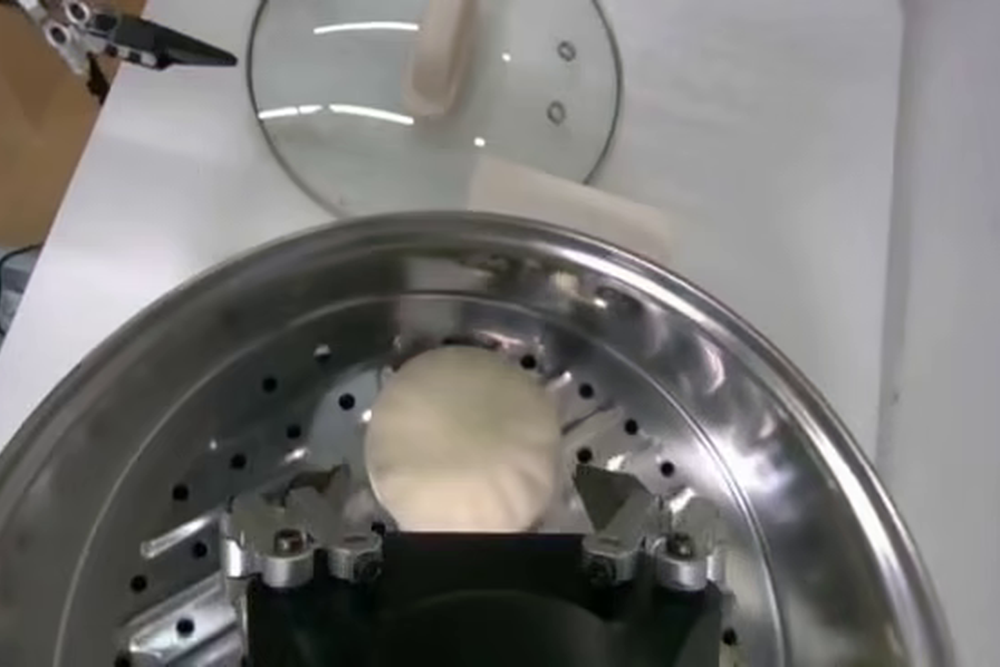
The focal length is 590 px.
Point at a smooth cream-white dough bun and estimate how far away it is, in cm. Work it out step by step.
Position in the image: (459, 441)
Endpoints: (365, 439), (562, 439)
Size in pixels = 562 - 365 = 197 px
Actual size ≈ 7.6 cm
Distance = focal length · actual size / size in pixels = 590 · 7.6 / 197 = 22.8 cm
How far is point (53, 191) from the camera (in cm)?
118.7
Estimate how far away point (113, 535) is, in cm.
22.9
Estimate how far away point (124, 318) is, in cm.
39.4
